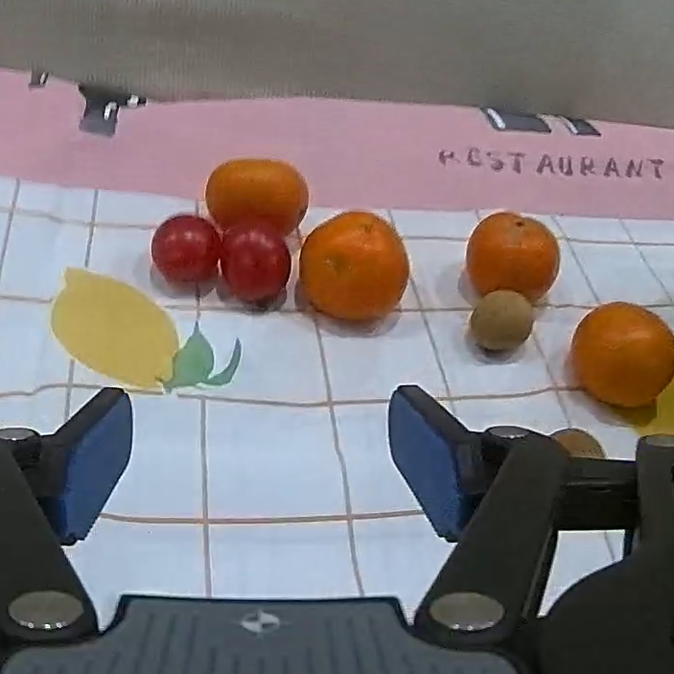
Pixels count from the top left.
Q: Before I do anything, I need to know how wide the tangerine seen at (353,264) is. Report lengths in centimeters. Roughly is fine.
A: Roughly 4 cm.
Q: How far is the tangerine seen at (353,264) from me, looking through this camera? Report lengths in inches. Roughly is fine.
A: Roughly 11 in.
